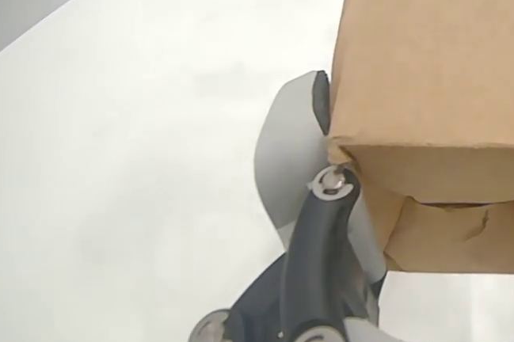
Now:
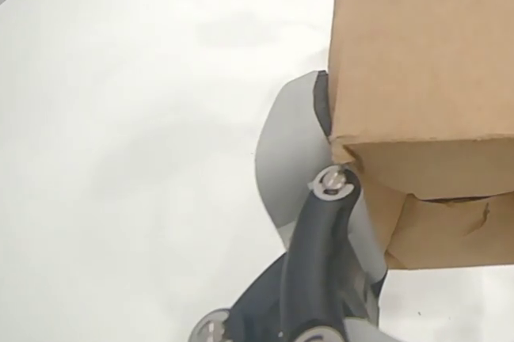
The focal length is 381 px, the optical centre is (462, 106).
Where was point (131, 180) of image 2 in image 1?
[131, 215]
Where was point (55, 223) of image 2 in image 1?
[59, 255]
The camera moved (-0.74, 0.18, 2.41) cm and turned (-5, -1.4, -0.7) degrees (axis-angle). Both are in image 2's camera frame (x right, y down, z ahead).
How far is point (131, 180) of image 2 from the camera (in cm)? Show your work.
Match in image 1: (131, 215)
Lens distortion: too large to triangulate
Estimated depth: about 22.5 cm
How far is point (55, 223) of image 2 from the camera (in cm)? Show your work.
Match in image 1: (59, 255)
Lens distortion: too large to triangulate
Estimated depth: about 19.4 cm
